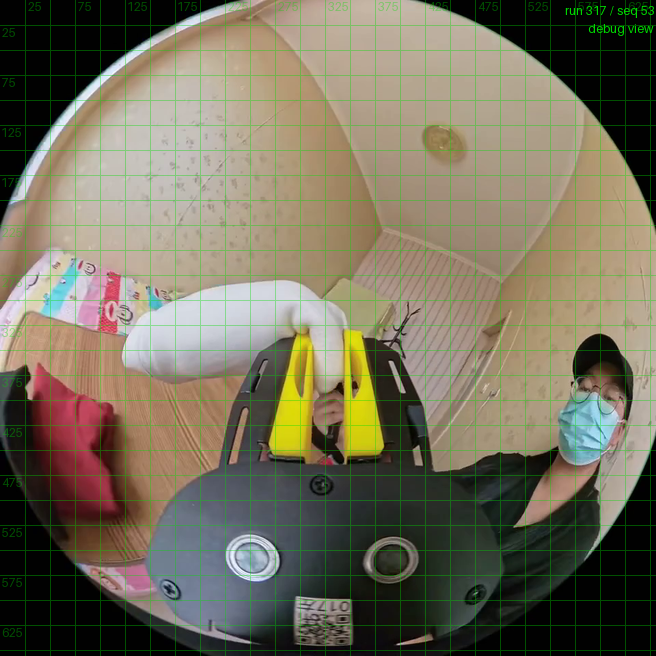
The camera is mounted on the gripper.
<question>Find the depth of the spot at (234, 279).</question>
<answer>1.53 metres</answer>
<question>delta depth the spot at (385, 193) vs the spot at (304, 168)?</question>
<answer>0.67 metres</answer>
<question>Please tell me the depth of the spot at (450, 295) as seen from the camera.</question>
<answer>2.43 metres</answer>
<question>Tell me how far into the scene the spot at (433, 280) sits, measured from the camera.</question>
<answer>2.54 metres</answer>
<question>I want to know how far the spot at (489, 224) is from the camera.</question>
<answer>1.50 metres</answer>
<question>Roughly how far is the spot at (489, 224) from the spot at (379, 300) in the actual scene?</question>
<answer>1.68 metres</answer>
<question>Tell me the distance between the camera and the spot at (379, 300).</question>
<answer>2.43 metres</answer>
